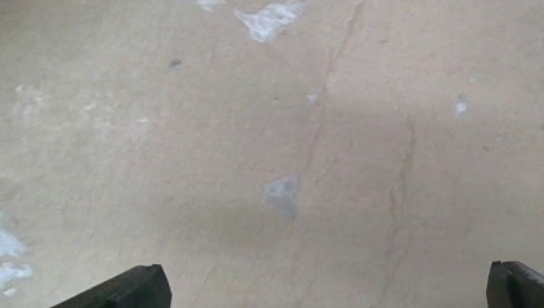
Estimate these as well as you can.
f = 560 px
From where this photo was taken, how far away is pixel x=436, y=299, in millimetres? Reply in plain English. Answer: By my estimate, pixel x=436, y=299 is 233 mm from the camera.
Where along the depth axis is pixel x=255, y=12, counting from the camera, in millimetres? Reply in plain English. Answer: The distance between the lens and pixel x=255, y=12 is 225 mm.
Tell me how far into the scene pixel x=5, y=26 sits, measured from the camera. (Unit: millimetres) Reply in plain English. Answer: The camera is separated from pixel x=5, y=26 by 221 mm.
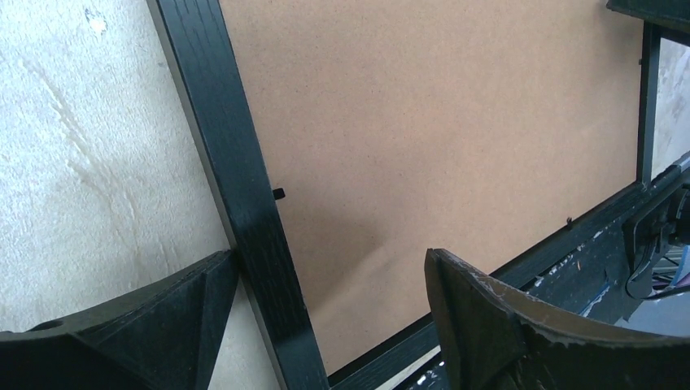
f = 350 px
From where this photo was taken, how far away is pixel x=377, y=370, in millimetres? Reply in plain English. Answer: By my estimate, pixel x=377, y=370 is 179 mm from the camera.
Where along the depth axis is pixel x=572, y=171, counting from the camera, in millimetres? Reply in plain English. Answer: The distance between the lens and pixel x=572, y=171 is 246 mm.
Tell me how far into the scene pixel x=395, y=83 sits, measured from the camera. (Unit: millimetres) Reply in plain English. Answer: The camera is separated from pixel x=395, y=83 by 159 mm.
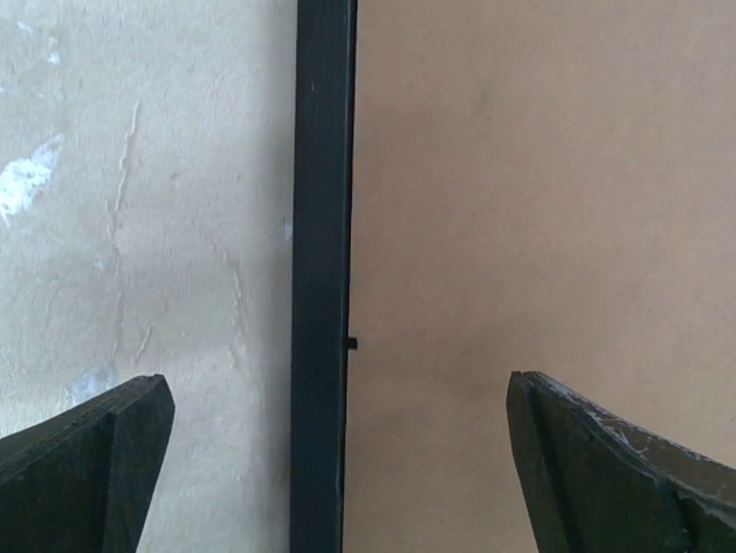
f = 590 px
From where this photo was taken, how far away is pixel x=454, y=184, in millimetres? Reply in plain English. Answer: By my estimate, pixel x=454, y=184 is 206 mm from the camera.
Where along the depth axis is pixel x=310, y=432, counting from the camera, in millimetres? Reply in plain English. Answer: The distance between the lens and pixel x=310, y=432 is 213 mm.
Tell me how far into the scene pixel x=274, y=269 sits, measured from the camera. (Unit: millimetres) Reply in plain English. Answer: The camera is separated from pixel x=274, y=269 by 214 mm.
